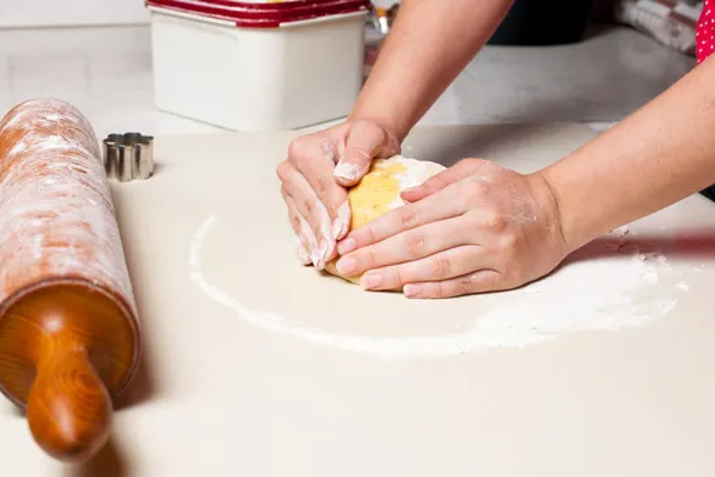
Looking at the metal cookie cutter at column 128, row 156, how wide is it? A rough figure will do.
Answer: 0.04 metres
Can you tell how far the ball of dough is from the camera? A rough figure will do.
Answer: 1.09 metres
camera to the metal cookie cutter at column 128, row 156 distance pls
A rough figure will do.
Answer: 1.21 metres
